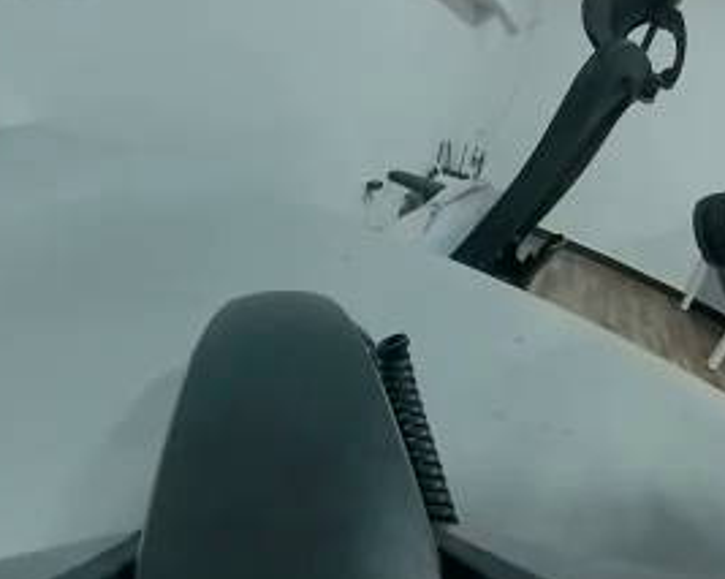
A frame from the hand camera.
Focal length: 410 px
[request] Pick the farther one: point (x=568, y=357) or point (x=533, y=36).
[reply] point (x=533, y=36)
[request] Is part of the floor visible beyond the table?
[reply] Yes, a patch of brown floor is visible past the table's edge.
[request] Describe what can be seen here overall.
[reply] A mostly bare, pale tabletop fills much of the tilted view, with a smooth dark grey part and a coiled black cord in the foreground. A black jointed arm rises beyond the table edge, near a small cluster of white and dark items. Brown flooring and part of a dark seat with pale legs show on the right.
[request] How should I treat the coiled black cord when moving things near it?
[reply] Avoid snagging or overstretching it.
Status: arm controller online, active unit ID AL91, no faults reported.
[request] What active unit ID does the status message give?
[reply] The active unit ID is AL91.
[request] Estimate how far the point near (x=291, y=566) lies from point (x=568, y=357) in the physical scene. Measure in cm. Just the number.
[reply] 22.2
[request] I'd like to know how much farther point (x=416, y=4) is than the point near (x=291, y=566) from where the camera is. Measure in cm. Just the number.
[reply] 151.0
